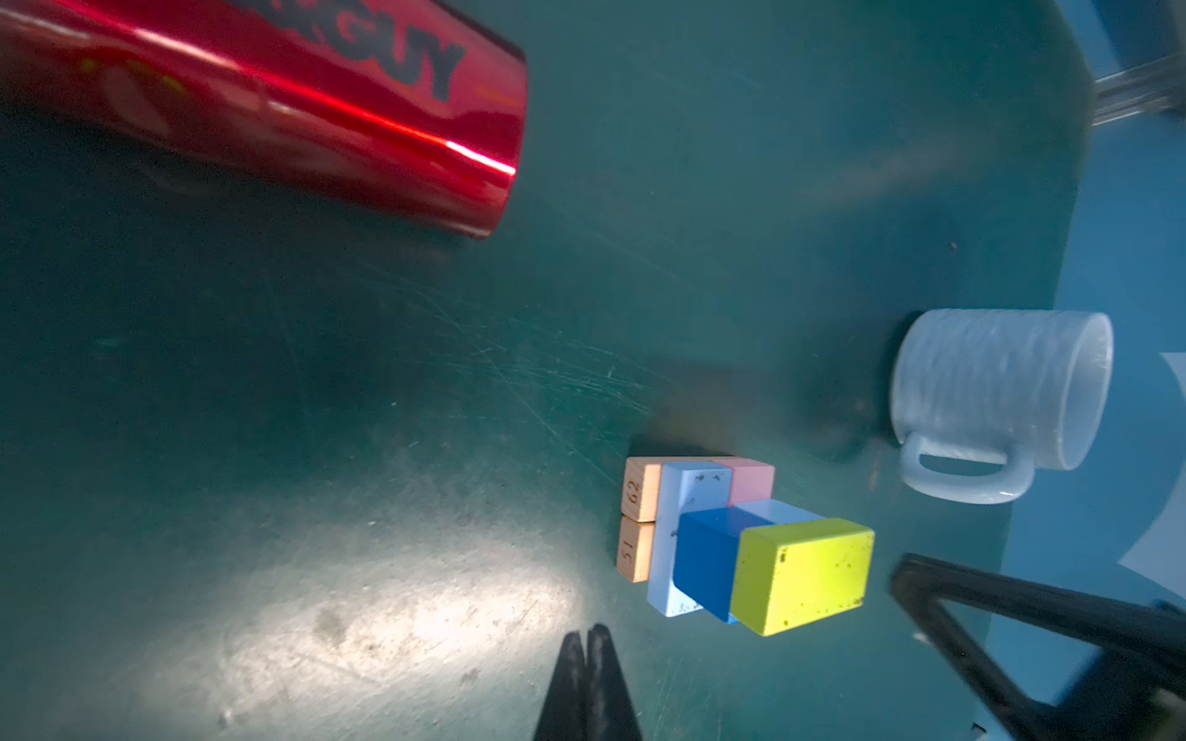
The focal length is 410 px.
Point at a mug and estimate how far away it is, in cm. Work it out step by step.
Location: (998, 387)
Endpoints: (999, 502), (1003, 310)
Span in the image = √((1003 − 999)² + (502 − 310)²) = 192 px
Actual span ≈ 11.3 cm
Depth = focal length × actual span ÷ span in the image = 410 × 11.3 ÷ 192 = 24.1 cm
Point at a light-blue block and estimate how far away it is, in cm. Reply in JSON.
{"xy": [693, 485], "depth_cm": 17.3}
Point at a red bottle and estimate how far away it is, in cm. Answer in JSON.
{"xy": [364, 101], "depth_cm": 8.6}
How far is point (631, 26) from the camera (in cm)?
16.1
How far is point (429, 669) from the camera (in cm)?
15.5
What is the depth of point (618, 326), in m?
0.18
